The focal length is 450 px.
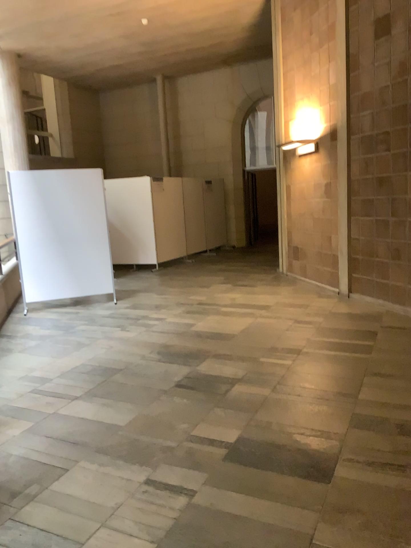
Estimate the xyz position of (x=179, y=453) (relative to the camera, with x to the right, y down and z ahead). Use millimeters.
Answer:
(-153, 1047, 2627)

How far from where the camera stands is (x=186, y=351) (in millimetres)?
4367

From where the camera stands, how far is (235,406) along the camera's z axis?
10.4ft

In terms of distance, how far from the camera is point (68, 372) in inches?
156

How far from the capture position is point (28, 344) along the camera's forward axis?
15.5 ft

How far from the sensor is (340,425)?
111 inches

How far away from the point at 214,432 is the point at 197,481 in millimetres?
493

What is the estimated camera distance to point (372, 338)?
14.3 ft

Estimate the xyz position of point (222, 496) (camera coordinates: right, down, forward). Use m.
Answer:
(0.08, 1.10, 2.24)

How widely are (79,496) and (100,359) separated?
199 centimetres

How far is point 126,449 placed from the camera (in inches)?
106

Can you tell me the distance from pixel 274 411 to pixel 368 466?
30.8 inches

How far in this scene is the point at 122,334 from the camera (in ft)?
16.3

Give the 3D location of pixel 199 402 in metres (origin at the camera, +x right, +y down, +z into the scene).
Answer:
(-0.05, 0.93, 3.27)

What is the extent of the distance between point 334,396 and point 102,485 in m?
1.71

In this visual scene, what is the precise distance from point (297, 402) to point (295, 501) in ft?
3.41

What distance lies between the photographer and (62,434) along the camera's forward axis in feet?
9.58
